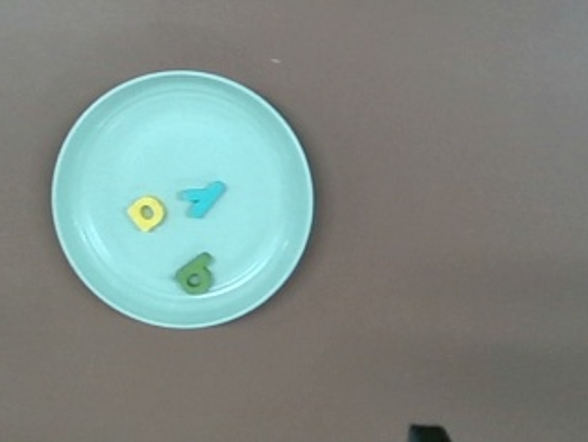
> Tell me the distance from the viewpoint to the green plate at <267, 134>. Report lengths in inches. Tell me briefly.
I'd estimate 21.4 inches.
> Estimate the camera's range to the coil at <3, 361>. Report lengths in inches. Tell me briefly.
There isn't a coil in this view.
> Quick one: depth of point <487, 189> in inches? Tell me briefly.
I'd estimate 22.3 inches.
